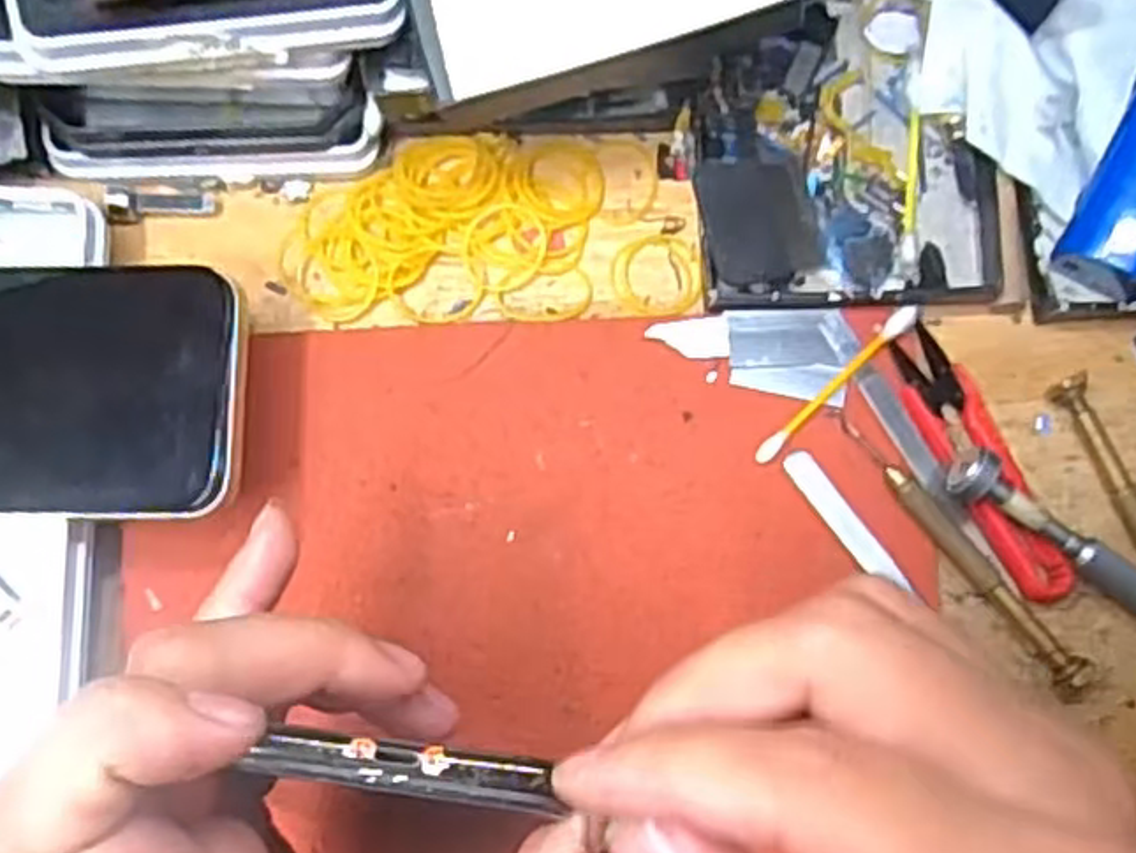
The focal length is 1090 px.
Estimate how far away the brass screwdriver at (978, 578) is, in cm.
35.2
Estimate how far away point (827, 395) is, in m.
0.354
